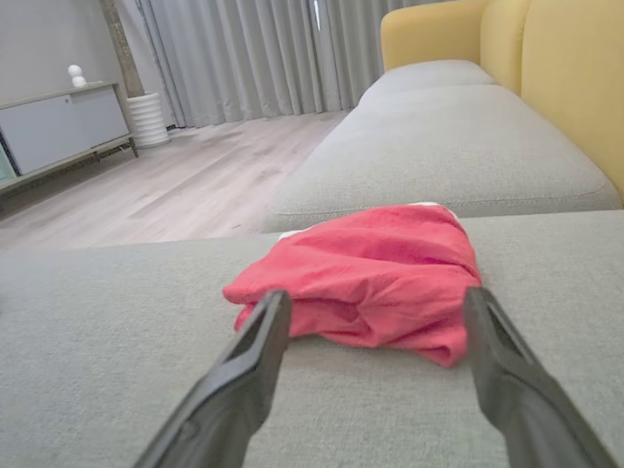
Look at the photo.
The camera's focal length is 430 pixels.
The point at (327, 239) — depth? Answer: Approximately 12.1 inches.
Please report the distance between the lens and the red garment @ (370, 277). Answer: Approximately 9.6 inches.
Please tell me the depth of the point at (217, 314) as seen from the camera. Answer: Approximately 13.2 inches.
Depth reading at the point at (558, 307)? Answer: Approximately 10.5 inches.
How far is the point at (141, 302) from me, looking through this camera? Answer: Approximately 15.0 inches.
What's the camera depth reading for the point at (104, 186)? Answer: Approximately 99.7 inches.
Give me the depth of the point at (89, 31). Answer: Approximately 129.9 inches.
